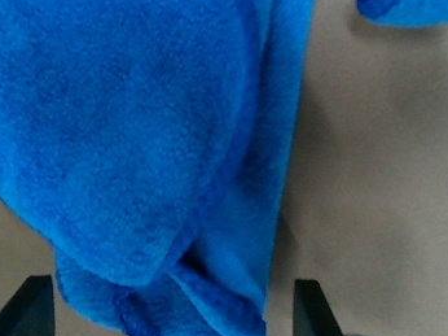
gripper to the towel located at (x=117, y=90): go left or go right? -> Left.
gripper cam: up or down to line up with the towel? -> Up.
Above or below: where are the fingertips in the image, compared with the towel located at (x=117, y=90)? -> Below.
